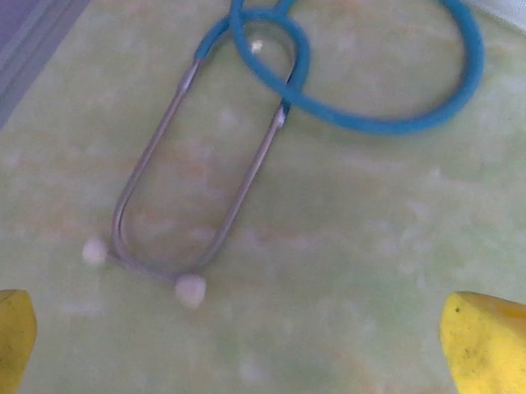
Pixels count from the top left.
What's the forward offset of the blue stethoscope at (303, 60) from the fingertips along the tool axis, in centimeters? To be level with the blue stethoscope at (303, 60), the gripper must still advance 17.6 cm.
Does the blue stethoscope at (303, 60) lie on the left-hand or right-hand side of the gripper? Compared with the jaws, the blue stethoscope at (303, 60) is off to the right.
